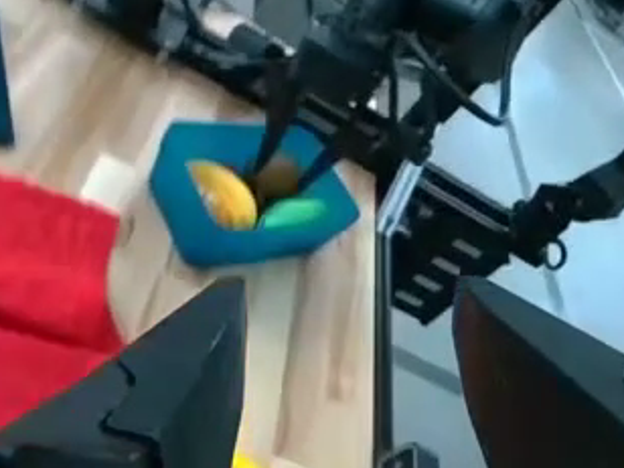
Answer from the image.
the depth at pixel (604, 7)? [cm] Reply in plain English. Answer: Close to 577.1 cm.
Is pixel (25, 424) at a shallower depth than pixel (341, 43)? (yes/no) Answer: Yes
How far back from pixel (294, 456) is pixel (15, 69) along the optical axis? [cm] Reply in plain English. Answer: Just about 8.1 cm.
How far away from the viewer does pixel (23, 242) sit? [cm] Reply in plain English. Answer: Its depth is about 50.6 cm.
How far is pixel (341, 43) to pixel (25, 424)? [cm] Reply in plain English. Answer: About 49.3 cm, straight-line.
Let me know the depth of pixel (548, 90). [cm] Reply in plain English. Answer: I'd estimate 449.0 cm.
Estimate the true distance between pixel (294, 456) and pixel (15, 69). [cm] Reply in plain English. Answer: ~43.7 cm
